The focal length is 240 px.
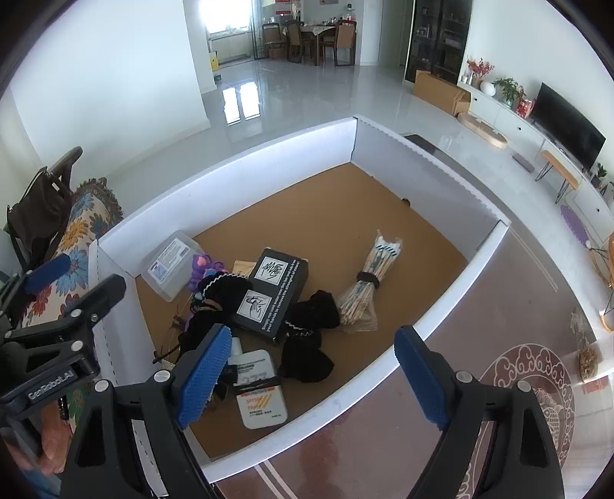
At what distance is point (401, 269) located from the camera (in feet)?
0.996

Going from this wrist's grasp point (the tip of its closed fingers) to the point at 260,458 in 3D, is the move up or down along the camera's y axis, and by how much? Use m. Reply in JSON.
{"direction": "down", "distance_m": 0.111}

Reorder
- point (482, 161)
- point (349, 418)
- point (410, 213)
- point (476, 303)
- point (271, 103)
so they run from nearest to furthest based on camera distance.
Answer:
point (349, 418), point (476, 303), point (410, 213), point (482, 161), point (271, 103)

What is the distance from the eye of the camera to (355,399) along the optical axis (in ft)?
0.511

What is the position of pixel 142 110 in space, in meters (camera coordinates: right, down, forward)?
(-1.261, -1.146, 1.153)

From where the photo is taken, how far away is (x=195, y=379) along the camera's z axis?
0.228 feet

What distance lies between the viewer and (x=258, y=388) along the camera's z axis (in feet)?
0.743

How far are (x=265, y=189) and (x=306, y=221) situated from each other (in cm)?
9.3

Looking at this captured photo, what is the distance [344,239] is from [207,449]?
0.328 meters

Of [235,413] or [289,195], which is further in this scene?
[289,195]

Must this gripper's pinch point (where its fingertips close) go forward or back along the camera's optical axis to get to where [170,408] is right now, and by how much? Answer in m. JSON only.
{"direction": "back", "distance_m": 0.074}

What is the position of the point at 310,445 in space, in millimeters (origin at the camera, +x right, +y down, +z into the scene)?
(0, 195, 198)

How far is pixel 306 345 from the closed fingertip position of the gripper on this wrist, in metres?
0.127

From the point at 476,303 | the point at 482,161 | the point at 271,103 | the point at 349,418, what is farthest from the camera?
the point at 271,103

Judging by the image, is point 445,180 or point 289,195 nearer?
point 445,180

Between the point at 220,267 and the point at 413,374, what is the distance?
27.9cm

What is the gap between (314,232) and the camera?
0.337 meters

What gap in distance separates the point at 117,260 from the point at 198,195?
6.36 inches

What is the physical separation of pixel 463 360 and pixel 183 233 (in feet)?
1.390

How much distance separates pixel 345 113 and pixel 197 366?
2.199 metres

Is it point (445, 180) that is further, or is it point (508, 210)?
point (508, 210)

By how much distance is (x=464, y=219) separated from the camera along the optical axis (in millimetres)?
284

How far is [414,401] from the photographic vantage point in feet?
0.715

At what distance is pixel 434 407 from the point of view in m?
0.061

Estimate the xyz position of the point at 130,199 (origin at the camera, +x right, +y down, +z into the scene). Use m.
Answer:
(-1.269, -0.447, 1.270)

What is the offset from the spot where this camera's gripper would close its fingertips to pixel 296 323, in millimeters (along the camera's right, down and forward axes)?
(-17, 31, 129)

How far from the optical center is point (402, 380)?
0.232 m
